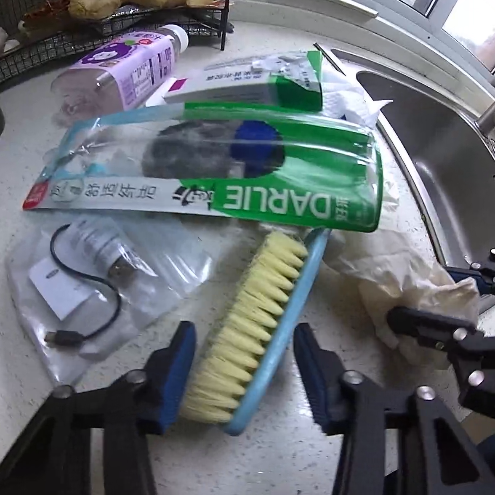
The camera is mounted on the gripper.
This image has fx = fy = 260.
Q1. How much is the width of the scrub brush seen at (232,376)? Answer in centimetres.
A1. Approximately 2.9 cm.

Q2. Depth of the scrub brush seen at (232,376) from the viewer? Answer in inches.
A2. Approximately 3.8 in.

